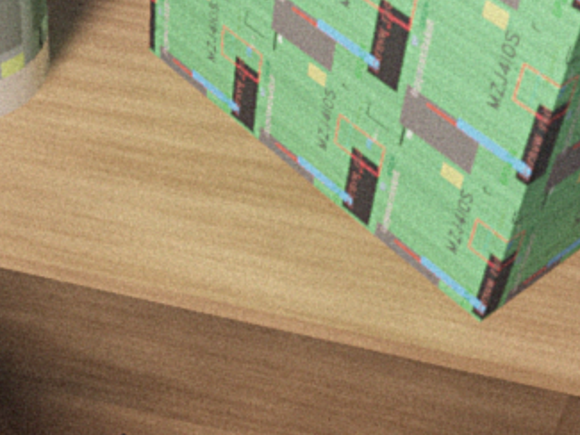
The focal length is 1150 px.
(1) Pick the farther one: the point at (300, 352) or the point at (500, 145).
(A) the point at (500, 145) (B) the point at (300, 352)
Solution: B
(2) So how far away from us is the point at (448, 254) in this picture?
(A) 25.6 in (B) 12.8 in
Solution: B
(3) What's the z-distance of the point at (284, 302) from the camera?
(A) 8.8 in (B) 4.1 in (C) 6.0 in (D) 12.9 in
Solution: D
(4) Kindly provide the distance between the point at (9, 346) and the point at (500, 145).
(A) 16.4 in (B) 135.1 in (C) 66.9 in (D) 33.2 in
Solution: A
